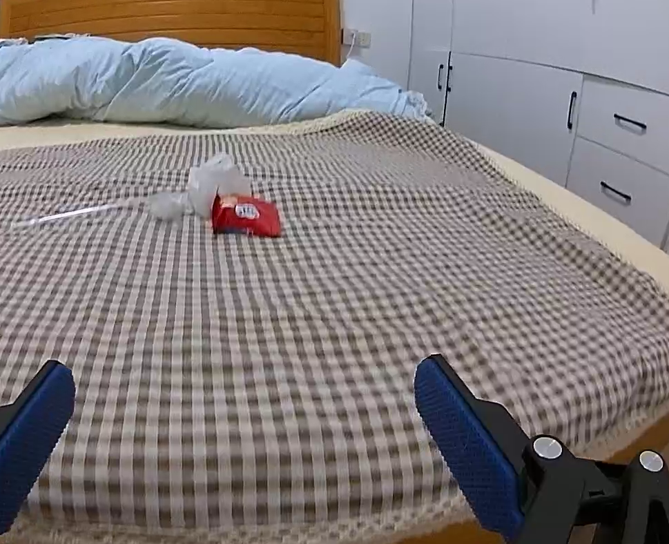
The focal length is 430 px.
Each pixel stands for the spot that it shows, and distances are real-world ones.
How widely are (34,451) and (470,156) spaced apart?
836 mm

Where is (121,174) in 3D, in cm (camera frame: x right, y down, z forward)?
(-31.9, -14.7, 57.3)

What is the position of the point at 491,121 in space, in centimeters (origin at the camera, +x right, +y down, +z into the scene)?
(66.4, -59.0, 158.5)

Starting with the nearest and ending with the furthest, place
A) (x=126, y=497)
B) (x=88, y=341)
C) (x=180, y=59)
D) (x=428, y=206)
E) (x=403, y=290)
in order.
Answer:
(x=126, y=497), (x=88, y=341), (x=403, y=290), (x=428, y=206), (x=180, y=59)

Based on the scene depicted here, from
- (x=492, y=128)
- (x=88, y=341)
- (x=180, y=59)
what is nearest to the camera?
(x=88, y=341)

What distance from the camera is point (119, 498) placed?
0.17 meters

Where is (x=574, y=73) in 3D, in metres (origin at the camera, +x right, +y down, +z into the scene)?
(0.804, -0.594, 1.101)

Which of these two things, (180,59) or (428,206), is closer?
(428,206)

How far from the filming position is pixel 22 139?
837 millimetres

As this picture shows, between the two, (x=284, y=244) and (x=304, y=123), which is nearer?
(x=284, y=244)

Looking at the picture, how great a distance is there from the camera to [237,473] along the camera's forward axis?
20.0cm

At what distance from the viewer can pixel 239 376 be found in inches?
9.99

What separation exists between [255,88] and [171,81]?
8.06 inches

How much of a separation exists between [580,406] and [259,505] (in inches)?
8.96

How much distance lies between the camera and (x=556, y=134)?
4.098ft

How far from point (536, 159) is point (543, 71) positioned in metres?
0.31

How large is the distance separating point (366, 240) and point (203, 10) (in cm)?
181.0

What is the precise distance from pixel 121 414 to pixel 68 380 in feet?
0.42

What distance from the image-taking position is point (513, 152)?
1479mm

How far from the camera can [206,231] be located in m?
0.45

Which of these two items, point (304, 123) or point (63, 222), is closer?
point (63, 222)

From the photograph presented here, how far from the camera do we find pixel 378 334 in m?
0.31

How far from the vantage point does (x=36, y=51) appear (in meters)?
1.00
